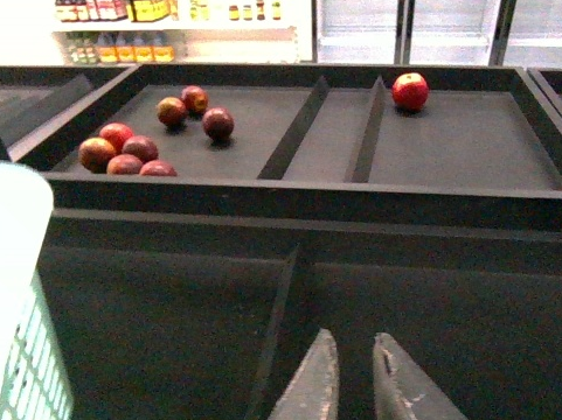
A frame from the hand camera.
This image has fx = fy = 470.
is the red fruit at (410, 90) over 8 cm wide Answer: Yes.
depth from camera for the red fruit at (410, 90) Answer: Approx. 129.7 cm.
